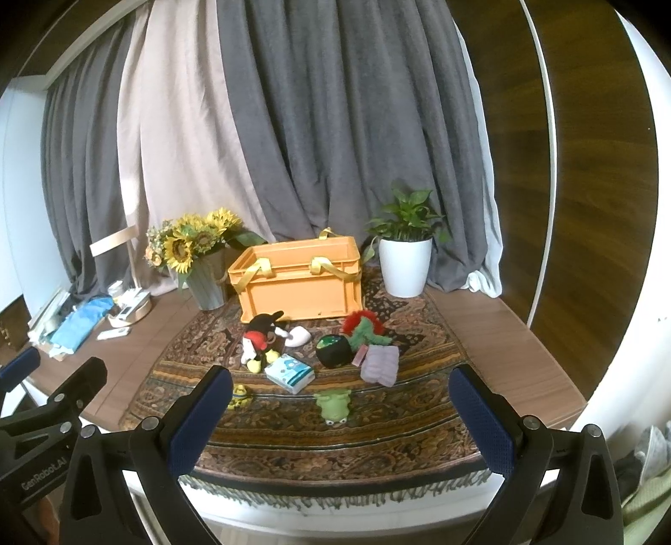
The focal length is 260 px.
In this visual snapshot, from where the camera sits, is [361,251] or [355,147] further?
[361,251]

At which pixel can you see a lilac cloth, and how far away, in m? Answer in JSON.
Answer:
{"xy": [380, 363], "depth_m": 0.390}

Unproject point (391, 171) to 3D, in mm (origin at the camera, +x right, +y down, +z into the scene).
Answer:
(150, -274, 663)

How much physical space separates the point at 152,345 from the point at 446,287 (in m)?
0.799

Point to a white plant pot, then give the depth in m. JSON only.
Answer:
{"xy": [405, 266], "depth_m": 0.622}

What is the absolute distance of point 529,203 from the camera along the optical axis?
44.8 centimetres

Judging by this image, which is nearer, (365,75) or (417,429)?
(417,429)

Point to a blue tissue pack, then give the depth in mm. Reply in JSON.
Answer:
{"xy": [289, 373], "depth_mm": 404}

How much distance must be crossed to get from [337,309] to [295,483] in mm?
398

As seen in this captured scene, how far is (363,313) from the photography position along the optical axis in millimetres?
487

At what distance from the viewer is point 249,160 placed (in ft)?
2.408

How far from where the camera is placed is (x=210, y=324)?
24.16 inches

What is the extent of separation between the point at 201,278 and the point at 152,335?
220 millimetres

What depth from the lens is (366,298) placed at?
66.5 centimetres

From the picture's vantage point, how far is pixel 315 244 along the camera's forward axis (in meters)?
0.706

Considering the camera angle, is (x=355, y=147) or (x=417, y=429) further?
(x=355, y=147)

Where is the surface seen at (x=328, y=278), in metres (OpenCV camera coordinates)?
(-0.015, 0.013, 0.560)

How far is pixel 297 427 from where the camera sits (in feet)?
1.083

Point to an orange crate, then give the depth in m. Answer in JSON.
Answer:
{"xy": [300, 281], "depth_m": 0.563}

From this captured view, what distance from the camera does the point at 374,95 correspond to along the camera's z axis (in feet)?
1.959

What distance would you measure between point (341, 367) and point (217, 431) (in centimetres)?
24.2

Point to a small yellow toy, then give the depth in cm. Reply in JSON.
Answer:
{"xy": [239, 397], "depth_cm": 38.0}

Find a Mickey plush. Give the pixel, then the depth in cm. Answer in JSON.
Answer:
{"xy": [263, 337], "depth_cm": 44.4}
